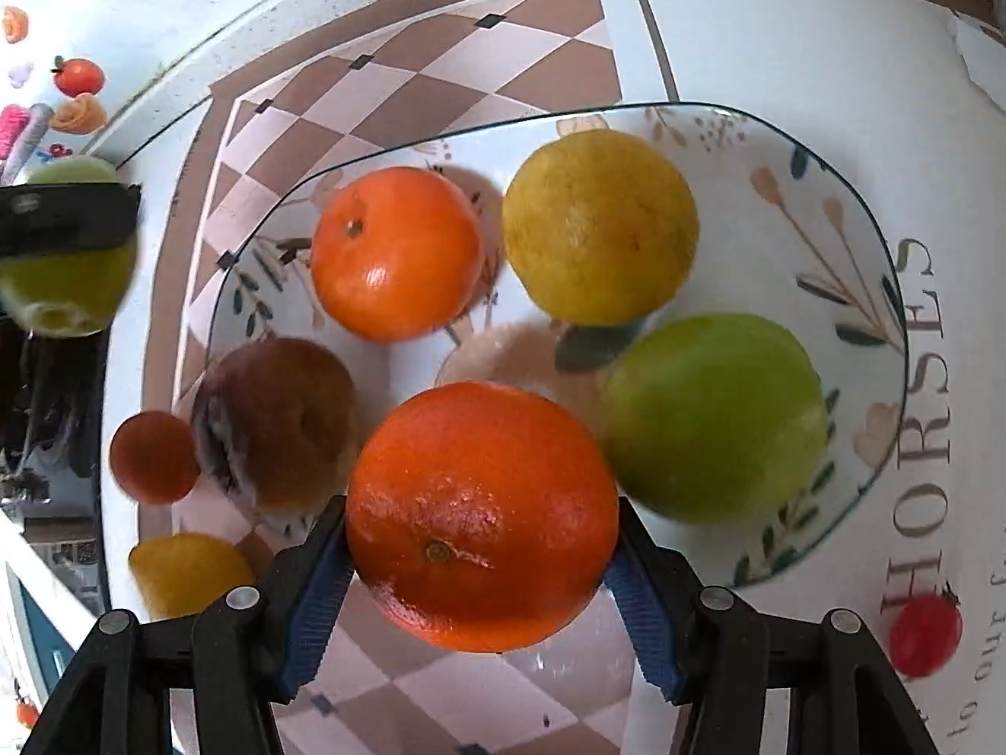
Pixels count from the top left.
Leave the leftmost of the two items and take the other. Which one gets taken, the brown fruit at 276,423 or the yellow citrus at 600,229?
the yellow citrus

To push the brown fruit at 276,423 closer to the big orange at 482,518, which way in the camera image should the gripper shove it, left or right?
right

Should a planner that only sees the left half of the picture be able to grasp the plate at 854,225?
no

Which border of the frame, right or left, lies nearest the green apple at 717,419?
right

